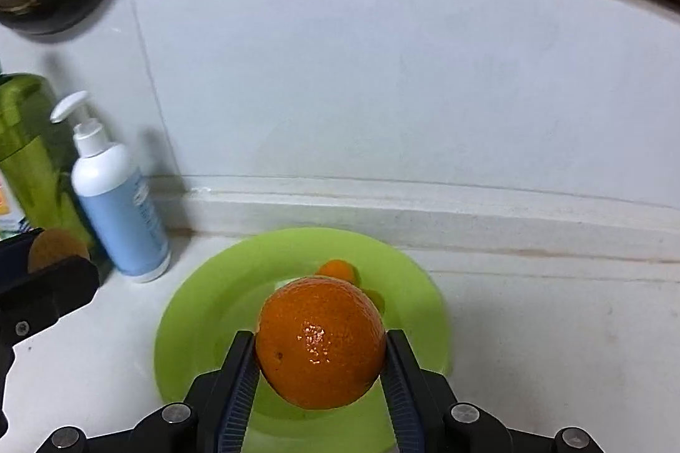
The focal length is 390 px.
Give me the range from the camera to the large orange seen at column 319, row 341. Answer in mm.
99 millimetres.
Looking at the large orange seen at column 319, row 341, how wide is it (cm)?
3.6 centimetres.
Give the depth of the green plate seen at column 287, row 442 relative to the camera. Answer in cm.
21.9 centimetres.
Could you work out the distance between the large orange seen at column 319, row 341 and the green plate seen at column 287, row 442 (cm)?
15.9 centimetres.
